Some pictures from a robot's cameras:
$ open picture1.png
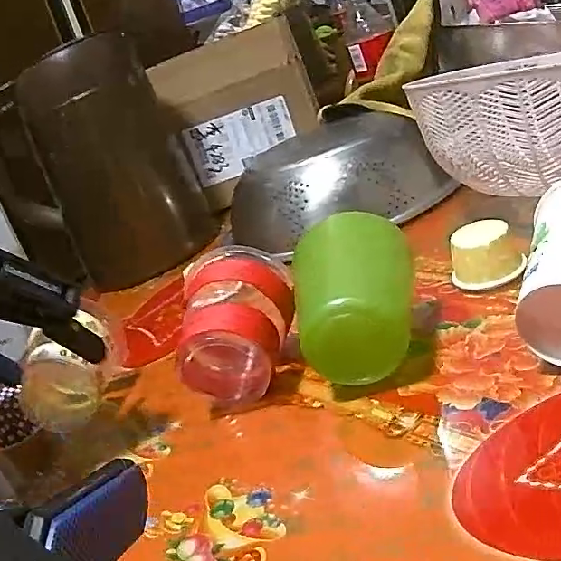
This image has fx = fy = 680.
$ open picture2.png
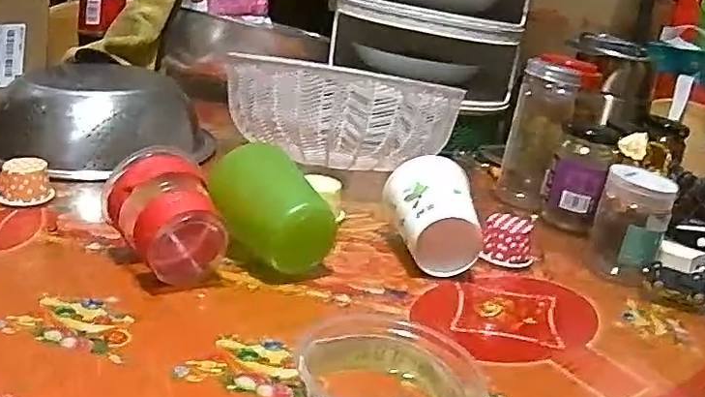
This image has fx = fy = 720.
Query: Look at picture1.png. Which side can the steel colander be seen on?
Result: right
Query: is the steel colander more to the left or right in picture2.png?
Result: left
